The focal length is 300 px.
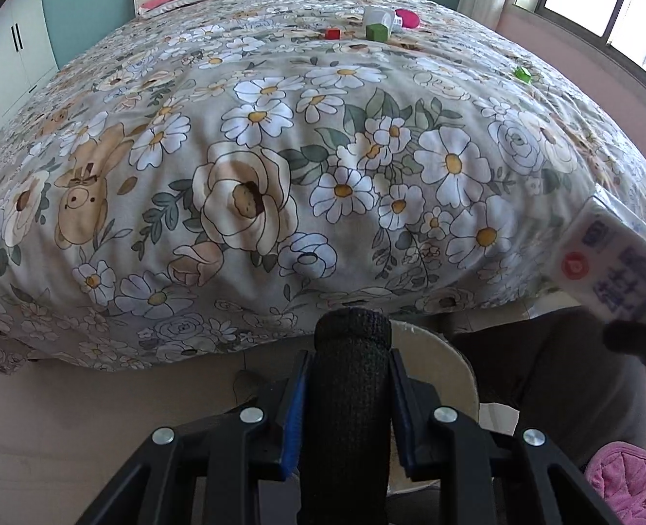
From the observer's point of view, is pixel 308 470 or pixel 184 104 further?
pixel 184 104

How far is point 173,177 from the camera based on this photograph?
216 mm

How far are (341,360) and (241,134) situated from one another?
0.670 ft

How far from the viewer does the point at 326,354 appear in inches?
4.12

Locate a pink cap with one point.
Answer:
[409,18]

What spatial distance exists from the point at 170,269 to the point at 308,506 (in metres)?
0.214

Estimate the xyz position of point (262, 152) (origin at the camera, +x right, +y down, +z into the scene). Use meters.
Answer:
(-0.049, -0.088, 0.225)

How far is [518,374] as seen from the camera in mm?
342

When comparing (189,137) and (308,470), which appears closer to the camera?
(308,470)

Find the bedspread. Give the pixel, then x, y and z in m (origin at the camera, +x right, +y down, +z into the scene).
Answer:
(300, 167), at (-0.019, -0.074, 0.226)

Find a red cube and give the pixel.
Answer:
(332, 34)

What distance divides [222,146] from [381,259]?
0.554 feet

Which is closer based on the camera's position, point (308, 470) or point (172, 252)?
point (308, 470)

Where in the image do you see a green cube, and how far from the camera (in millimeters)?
(376,32), 401 millimeters

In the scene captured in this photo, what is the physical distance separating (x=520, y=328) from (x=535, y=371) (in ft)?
0.333

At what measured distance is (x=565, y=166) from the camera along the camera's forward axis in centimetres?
23.9

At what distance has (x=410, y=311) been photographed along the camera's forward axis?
1.364 ft

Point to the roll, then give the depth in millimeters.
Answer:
(348,415), 86 millimeters

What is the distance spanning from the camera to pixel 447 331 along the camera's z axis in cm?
65.7

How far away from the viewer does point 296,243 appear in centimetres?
23.8

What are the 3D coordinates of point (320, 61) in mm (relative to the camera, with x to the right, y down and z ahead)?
(-10, -257, 316)

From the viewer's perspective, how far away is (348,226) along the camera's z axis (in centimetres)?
24.2
